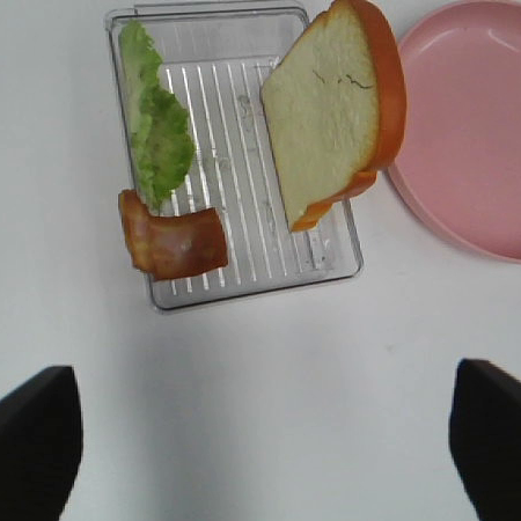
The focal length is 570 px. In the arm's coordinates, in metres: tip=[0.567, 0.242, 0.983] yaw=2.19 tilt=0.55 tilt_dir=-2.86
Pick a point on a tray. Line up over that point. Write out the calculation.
Tray: at (221, 49)
Where the gripper would land: (175, 361)
Offset right in the image ≈ 0.026 m
Offset up in the image ≈ 0.221 m
Image right, in the arm's axes = (cos(yaw), sin(yaw)) = (cos(2.19), sin(2.19)) = (-0.580, 0.814)
Image up, in the arm's axes = (-sin(yaw), cos(yaw)) = (-0.814, -0.580)
Move = offset right · image right + offset up · image up = 0.026 · (-0.580, 0.814) + 0.221 · (-0.814, -0.580) = (-0.195, -0.107) m
New position = tip + move = (0.567, 0.242) + (-0.195, -0.107) = (0.372, 0.135) m
Distance to move = √((-0.195)² + (-0.107)²) = 0.222 m
Lined up to begin with (within 0.02 m)? 0.222 ≥ 0.02, so no
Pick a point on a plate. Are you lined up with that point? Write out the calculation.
Plate: at (514, 164)
Where the gripper would land: (175, 361)
Offset right in the image ≈ 0.256 m
Offset up in the image ≈ 0.150 m
Image right, in the arm's axes = (cos(yaw), sin(yaw)) = (cos(2.19), sin(2.19)) = (-0.580, 0.814)
Image up, in the arm's axes = (-sin(yaw), cos(yaw)) = (-0.814, -0.580)
Move = offset right · image right + offset up · image up = 0.256 · (-0.580, 0.814) + 0.150 · (-0.814, -0.580) = (-0.271, 0.121) m
New position = tip + move = (0.567, 0.242) + (-0.271, 0.121) = (0.296, 0.363) m
Distance to move = √((-0.271)² + 0.121²) = 0.297 m
Lined up (within 0.02 m)? 0.297 ≥ 0.02, so no
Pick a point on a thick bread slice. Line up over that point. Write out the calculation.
Thick bread slice: at (334, 95)
Where the gripper would land: (175, 361)
Offset right in the image ≈ 0.075 m
Offset up in the image ≈ 0.149 m
Image right, in the arm's axes = (cos(yaw), sin(yaw)) = (cos(2.19), sin(2.19)) = (-0.580, 0.814)
Image up, in the arm's axes = (-sin(yaw), cos(yaw)) = (-0.814, -0.580)
Move = offset right · image right + offset up · image up = 0.075 · (-0.580, 0.814) + 0.149 · (-0.814, -0.580) = (-0.165, -0.025) m
New position = tip + move = (0.567, 0.242) + (-0.165, -0.025) = (0.402, 0.217) m
Distance to move = √((-0.165)² + (-0.025)²) = 0.167 m
Lined up to begin with (within 0.02 m)? 0.167 ≥ 0.02, so no
